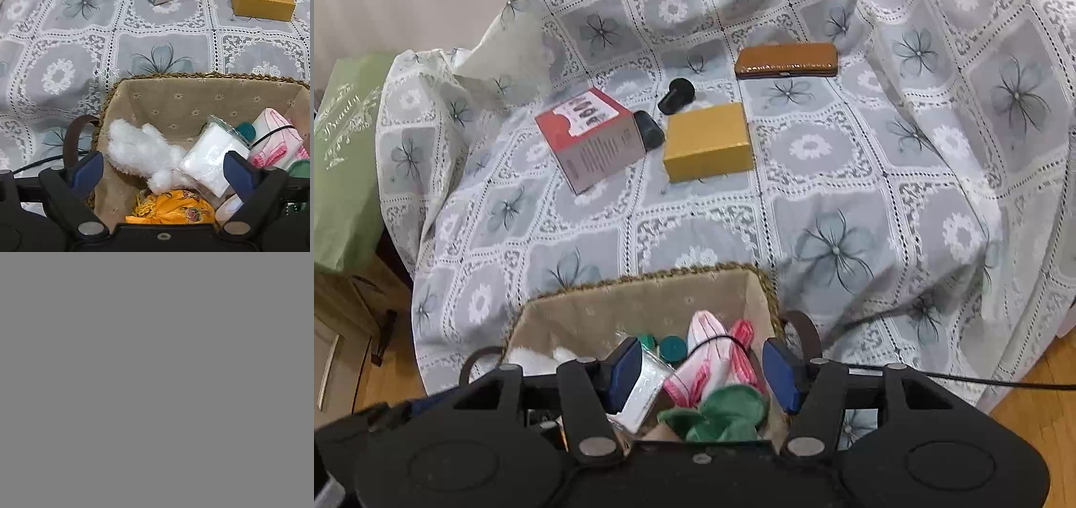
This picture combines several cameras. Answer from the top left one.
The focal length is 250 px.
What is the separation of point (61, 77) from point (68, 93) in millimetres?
23

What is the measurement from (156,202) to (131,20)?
22.9 cm

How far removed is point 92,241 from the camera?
0.058 metres

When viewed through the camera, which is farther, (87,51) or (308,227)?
(87,51)

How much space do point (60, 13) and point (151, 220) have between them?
302 millimetres

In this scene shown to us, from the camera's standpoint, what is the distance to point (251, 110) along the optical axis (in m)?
0.278

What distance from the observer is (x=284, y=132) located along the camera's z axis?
23.4 cm

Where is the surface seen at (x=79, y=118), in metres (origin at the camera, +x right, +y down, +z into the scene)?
(-0.064, -0.006, 0.206)

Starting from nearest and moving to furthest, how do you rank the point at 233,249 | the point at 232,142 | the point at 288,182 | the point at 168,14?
1. the point at 233,249
2. the point at 288,182
3. the point at 232,142
4. the point at 168,14

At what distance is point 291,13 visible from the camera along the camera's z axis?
0.287 m

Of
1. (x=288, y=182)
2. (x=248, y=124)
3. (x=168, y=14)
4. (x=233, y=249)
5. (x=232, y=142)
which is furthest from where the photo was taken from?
(x=168, y=14)

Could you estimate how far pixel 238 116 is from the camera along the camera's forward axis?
28.6 centimetres

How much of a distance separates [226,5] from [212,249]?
343mm

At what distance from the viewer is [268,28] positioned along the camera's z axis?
28.2cm

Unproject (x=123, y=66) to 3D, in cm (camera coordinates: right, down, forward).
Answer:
(-3.5, -6.5, 26.8)

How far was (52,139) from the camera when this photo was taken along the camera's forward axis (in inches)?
12.10

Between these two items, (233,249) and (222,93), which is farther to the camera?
(222,93)

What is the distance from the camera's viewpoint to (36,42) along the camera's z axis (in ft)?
0.971

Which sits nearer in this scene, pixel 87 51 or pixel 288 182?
pixel 288 182

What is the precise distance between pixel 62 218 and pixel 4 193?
0.029 m

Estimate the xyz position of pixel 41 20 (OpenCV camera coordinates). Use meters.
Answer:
(-0.170, -0.150, 0.314)

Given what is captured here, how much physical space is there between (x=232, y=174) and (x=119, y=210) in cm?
12.5

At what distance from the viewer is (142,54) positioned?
27.2 cm
